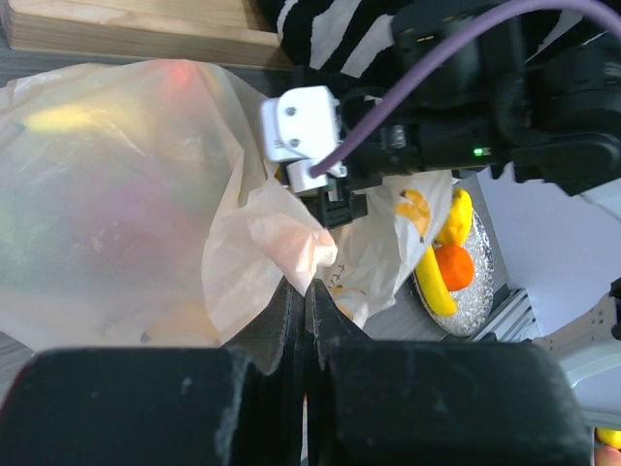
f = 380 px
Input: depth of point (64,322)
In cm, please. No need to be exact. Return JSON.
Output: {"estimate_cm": 26}
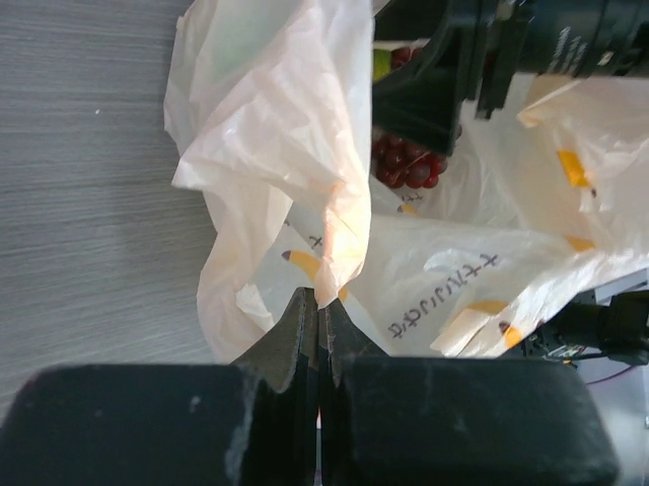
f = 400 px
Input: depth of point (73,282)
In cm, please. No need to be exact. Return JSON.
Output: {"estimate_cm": 29}
